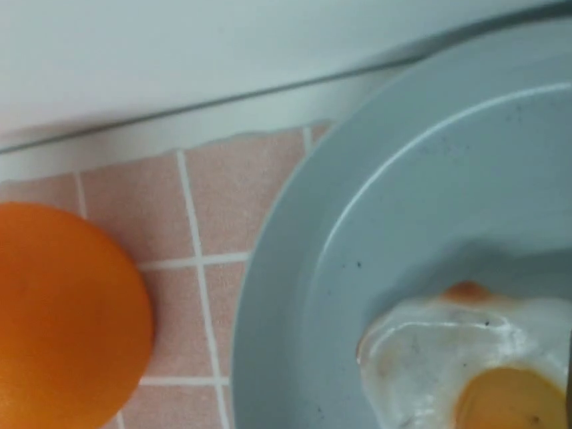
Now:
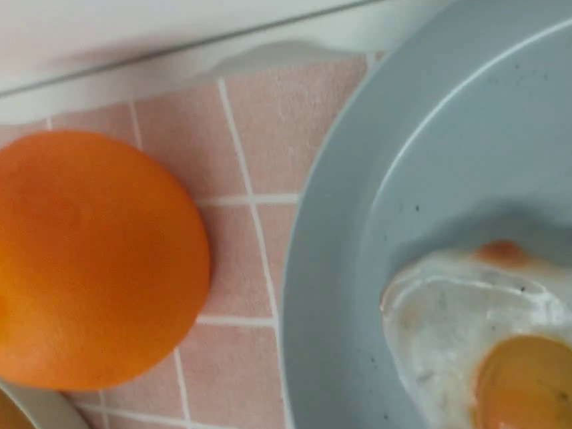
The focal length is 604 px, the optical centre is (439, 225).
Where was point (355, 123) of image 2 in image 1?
[300, 190]
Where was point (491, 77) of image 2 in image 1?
[422, 148]
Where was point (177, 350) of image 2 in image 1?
[120, 413]
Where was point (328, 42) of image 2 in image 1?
[272, 116]
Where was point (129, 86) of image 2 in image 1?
[73, 156]
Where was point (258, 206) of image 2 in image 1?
[206, 267]
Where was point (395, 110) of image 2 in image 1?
[336, 178]
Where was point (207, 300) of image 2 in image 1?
[150, 362]
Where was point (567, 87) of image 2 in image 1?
[488, 158]
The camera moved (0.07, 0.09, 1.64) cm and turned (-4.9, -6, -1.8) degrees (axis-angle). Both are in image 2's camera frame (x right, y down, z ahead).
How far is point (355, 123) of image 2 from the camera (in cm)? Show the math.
In image 1: (300, 190)
Lens distortion: small
Without the rotation = (300, 190) rotated by (4.9, 6, 1.8) degrees = (366, 136)
Shift in y = 136 - 123 = 13 px
Pixels from centre = 136 - 225 = -89 px
Depth = (focal length * move down - pixels from centre * move ahead) / shift = (604 * 0.09 - (-89) * 1.64) / 13 = (54.36 - (-145.96)) / 13 = 200.32 / 13 = 15.4 cm
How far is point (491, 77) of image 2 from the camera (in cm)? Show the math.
In image 1: (422, 148)
Lens distortion: small
Without the rotation = (422, 148) rotated by (4.9, 6, 1.8) degrees = (489, 95)
Shift in y = 95 - 77 = 18 px
Pixels from centre = 95 - 225 = -130 px
Depth = (focal length * move down - pixels from centre * move ahead) / shift = (604 * 0.09 - (-130) * 1.64) / 18 = (54.36 - (-213.2)) / 18 = 267.56 / 18 = 14.9 cm
